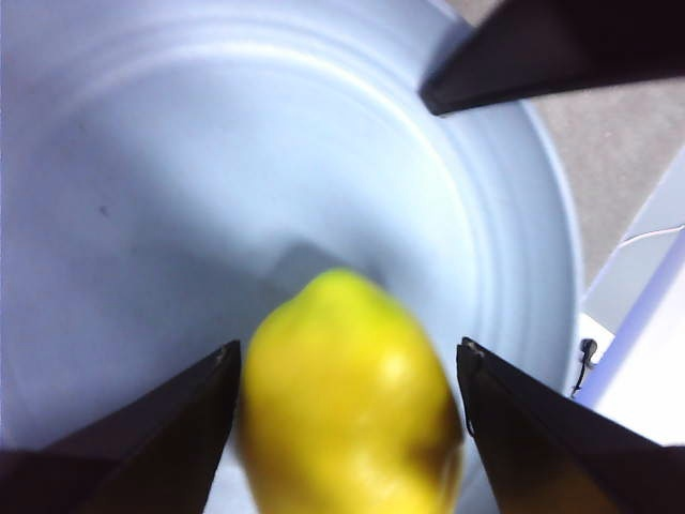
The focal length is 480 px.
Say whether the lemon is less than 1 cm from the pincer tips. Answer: No
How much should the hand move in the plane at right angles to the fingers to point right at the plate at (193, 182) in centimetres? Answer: 5.6 cm left, then 3.6 cm up
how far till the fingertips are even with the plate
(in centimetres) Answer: 5.7 cm
